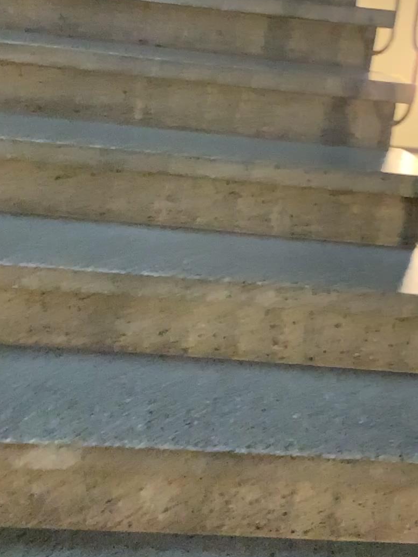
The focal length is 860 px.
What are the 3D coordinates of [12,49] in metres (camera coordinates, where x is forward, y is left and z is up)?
(1.96, 0.45, 0.53)

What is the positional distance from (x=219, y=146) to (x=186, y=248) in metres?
0.34

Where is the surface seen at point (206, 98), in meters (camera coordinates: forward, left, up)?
(2.04, 0.00, 0.43)

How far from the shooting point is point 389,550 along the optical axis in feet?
4.64

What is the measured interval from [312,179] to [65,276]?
0.59m

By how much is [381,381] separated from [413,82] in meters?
0.91

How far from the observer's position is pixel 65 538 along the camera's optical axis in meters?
1.35

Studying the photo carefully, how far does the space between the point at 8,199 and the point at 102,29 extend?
2.27 ft

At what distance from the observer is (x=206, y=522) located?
4.54 ft

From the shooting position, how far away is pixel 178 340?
1.59 meters

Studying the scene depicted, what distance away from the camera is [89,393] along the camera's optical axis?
56.3 inches

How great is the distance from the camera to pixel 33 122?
190 cm

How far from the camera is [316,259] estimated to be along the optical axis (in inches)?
66.8

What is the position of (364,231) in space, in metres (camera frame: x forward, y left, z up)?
(1.87, -0.34, 0.10)

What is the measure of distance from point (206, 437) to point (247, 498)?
0.12 metres

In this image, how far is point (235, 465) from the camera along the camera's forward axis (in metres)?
1.34

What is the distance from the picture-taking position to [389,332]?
160 centimetres
